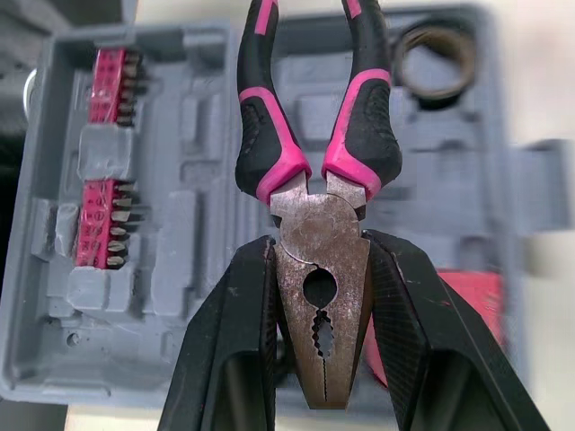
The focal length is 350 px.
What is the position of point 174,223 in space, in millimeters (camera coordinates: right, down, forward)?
(-59, 5, 179)

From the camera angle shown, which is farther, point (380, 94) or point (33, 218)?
point (33, 218)

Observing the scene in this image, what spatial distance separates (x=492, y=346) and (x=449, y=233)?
117 mm

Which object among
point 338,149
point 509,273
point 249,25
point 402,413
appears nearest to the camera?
point 402,413

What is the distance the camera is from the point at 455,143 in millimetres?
174

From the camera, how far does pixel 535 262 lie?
0.17 m

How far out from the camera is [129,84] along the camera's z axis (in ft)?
0.67

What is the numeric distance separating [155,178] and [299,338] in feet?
0.47

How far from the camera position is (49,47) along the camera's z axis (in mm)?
203

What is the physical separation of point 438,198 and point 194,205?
0.12m

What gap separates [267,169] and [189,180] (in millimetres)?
103

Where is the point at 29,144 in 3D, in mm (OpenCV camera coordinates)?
(-147, -39, 195)

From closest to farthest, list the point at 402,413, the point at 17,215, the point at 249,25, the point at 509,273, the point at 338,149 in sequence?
the point at 402,413, the point at 338,149, the point at 249,25, the point at 509,273, the point at 17,215

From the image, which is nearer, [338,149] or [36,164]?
[338,149]

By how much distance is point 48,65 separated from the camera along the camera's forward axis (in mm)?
203

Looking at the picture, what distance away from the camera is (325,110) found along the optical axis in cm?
18.6

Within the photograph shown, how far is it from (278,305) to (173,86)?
0.549 ft

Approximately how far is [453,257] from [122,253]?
168 mm

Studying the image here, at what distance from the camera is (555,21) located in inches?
7.41

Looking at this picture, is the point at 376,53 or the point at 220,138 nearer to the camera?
the point at 376,53

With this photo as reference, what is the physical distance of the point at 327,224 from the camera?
0.301ft

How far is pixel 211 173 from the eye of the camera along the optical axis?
18.7 centimetres

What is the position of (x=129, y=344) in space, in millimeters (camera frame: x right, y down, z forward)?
(-84, 69, 183)
